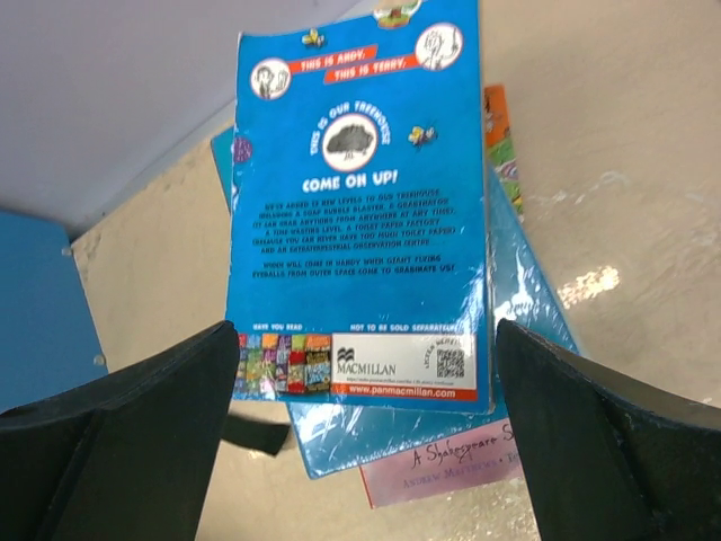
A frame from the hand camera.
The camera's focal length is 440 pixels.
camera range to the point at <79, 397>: 0.08 m
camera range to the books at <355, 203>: 0.22 m
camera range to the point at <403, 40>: 0.22 m
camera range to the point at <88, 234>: 0.47 m
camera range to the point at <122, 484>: 0.08 m
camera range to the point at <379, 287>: 0.21 m
